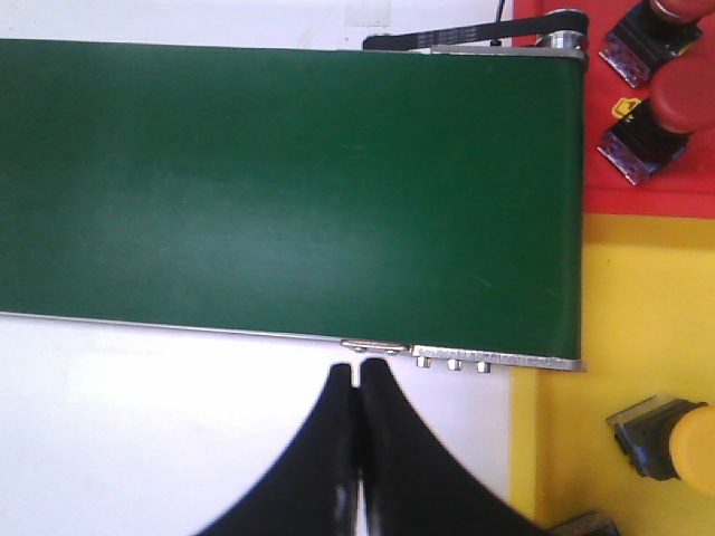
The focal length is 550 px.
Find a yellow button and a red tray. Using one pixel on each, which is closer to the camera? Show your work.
Yellow button: at (694, 432), depth ≈ 23.4 cm
Red tray: at (682, 190), depth ≈ 32.7 cm
Comparison: 23.4 < 32.7
Closer to the camera: yellow button
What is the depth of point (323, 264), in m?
0.269
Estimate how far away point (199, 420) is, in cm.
32.8
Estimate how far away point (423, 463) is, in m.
0.075
